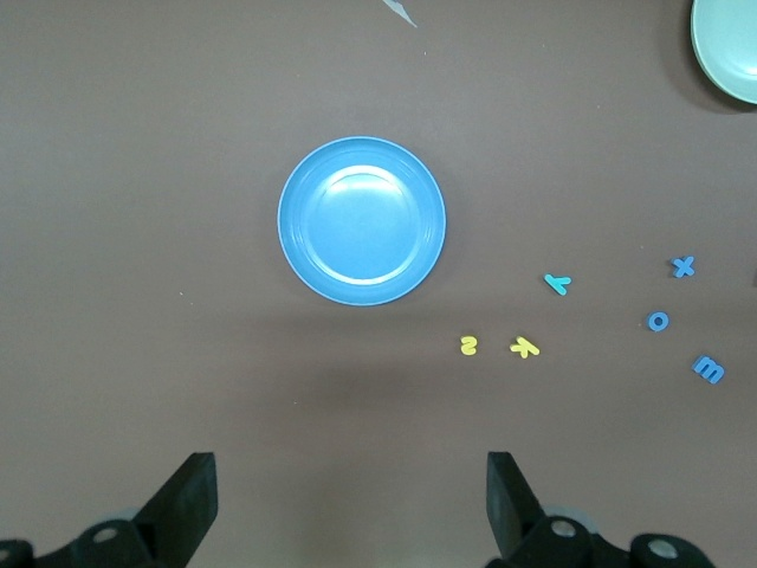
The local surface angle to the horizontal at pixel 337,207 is 1 degree.
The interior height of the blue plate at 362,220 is 1.7 cm.
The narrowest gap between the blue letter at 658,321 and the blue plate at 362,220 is 28.2 cm.
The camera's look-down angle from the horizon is 81 degrees.
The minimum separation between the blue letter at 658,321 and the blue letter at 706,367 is 6.3 cm.
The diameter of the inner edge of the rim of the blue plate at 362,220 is 18.5 cm.
